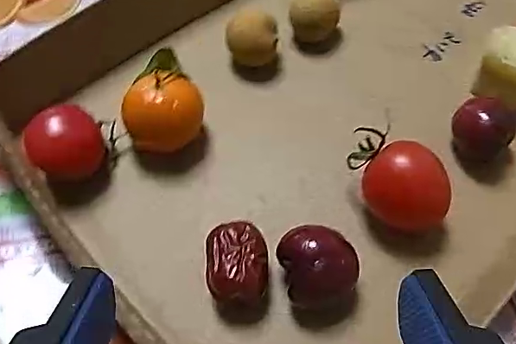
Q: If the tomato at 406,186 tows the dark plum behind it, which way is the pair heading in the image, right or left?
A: right
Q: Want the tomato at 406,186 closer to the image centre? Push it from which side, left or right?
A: right
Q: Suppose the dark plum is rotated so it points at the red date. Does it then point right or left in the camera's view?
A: left
